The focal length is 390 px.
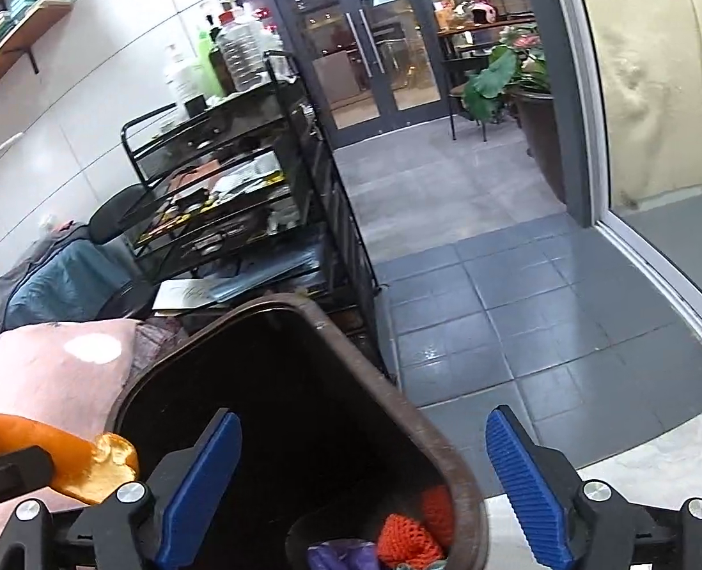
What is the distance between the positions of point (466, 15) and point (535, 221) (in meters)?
2.989

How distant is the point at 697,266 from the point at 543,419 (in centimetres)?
72.1

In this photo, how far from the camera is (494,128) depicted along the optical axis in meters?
3.096

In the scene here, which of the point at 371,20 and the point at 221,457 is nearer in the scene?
the point at 221,457

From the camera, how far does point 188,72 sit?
2.428ft

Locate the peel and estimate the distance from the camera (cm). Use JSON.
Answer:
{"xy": [56, 456], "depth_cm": 12.4}

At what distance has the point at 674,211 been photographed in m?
1.097

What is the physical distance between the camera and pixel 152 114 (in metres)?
0.789

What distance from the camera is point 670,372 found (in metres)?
0.732

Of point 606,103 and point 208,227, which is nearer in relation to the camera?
point 208,227

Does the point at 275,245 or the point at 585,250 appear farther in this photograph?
the point at 585,250

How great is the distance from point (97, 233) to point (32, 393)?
113.0 centimetres

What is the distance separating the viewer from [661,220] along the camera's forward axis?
3.558ft

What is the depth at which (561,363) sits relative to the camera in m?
0.913

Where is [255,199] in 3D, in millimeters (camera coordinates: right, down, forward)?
(-156, -140, 621)

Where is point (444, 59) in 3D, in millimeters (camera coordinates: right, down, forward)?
(929, -2340, 3507)

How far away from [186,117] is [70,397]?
61.7 cm

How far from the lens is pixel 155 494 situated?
2.83 inches
